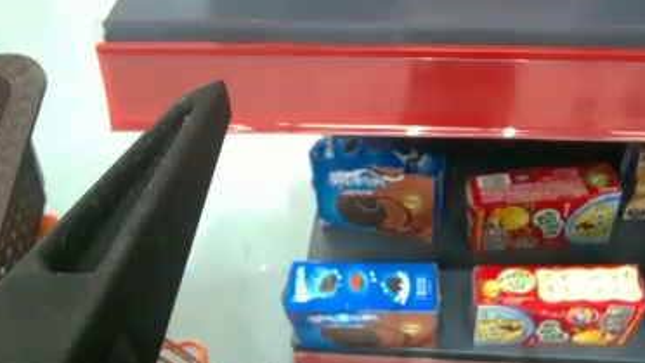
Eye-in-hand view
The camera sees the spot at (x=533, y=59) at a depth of 21 centimetres.
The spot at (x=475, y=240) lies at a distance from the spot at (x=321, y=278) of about 16 centimetres.
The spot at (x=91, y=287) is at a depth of 8 centimetres.
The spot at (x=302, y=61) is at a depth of 23 centimetres.
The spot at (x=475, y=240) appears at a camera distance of 53 centimetres.
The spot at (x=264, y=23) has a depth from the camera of 23 centimetres.
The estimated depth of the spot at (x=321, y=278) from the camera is 48 centimetres.
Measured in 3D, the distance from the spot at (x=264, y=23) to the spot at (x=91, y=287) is 17 centimetres.
